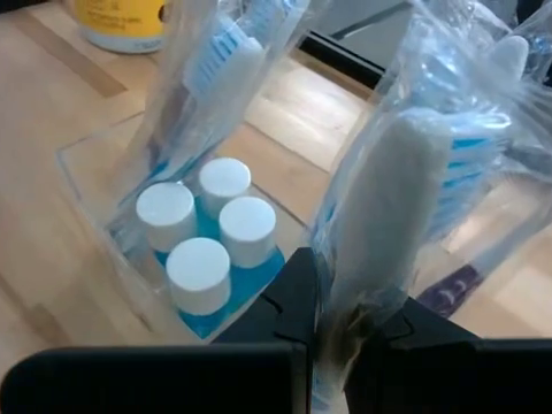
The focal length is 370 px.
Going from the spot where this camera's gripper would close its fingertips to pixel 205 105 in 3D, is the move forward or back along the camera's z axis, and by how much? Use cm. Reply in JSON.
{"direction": "forward", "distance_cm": 2.2}

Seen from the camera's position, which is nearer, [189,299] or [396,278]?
[396,278]

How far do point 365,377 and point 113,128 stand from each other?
0.958 feet

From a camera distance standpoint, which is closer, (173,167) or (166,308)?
(173,167)

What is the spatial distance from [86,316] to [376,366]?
19.6 cm

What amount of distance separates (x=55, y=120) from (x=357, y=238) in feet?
1.03

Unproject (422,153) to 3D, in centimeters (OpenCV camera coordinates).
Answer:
(2.2, -0.8, 5.6)

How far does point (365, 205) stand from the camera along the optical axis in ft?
0.21

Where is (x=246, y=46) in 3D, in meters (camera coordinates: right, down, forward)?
(-0.008, -0.047, 0.109)

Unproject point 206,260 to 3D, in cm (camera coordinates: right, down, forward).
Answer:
(-2.4, 1.8, 13.1)

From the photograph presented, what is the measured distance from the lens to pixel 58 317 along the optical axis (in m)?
0.21

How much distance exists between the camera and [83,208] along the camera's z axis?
10.04 inches

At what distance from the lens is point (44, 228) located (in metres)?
0.24

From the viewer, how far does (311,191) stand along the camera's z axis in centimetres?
28.3

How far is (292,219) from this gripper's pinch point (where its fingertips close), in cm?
15.7

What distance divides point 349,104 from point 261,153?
0.11 meters

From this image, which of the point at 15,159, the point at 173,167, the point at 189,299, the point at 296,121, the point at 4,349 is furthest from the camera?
the point at 296,121

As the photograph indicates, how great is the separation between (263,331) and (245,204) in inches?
3.47

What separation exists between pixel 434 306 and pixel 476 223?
82 mm

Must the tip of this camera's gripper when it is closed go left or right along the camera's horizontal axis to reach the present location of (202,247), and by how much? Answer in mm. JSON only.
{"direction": "left", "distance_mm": 41}

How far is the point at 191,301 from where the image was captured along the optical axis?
0.13 meters

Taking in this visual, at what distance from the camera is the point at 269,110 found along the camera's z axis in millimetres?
337

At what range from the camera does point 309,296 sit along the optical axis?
7.5 centimetres

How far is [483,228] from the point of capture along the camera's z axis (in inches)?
10.75

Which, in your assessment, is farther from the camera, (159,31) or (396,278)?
(159,31)

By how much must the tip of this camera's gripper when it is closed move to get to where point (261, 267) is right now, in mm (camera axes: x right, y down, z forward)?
(-21, 6, 41)

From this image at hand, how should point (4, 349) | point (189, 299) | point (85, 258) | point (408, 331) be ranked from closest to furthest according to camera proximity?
1. point (408, 331)
2. point (189, 299)
3. point (4, 349)
4. point (85, 258)
